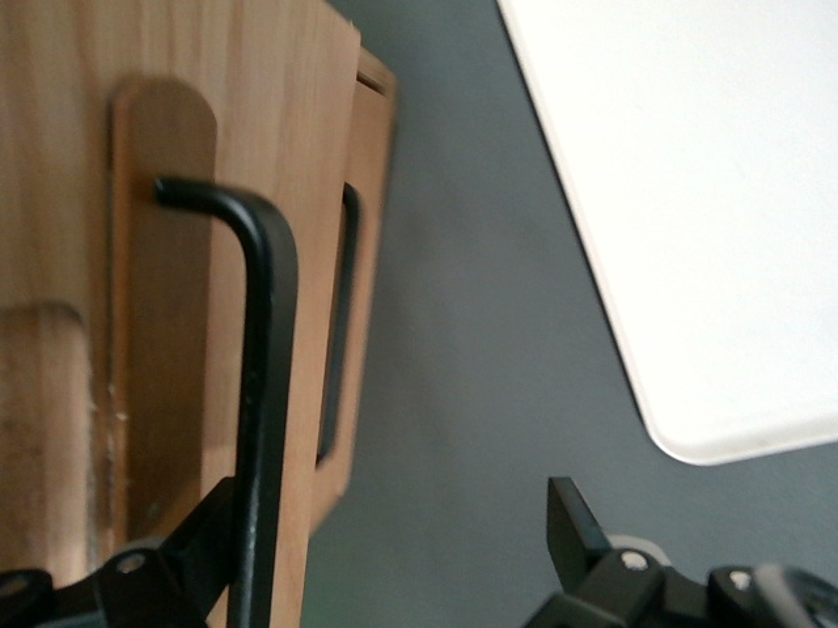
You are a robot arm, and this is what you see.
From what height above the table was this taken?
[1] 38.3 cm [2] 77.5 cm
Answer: 1
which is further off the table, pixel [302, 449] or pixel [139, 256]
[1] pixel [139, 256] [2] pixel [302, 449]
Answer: 1
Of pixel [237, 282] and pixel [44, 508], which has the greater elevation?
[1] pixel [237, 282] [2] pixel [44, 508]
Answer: 2
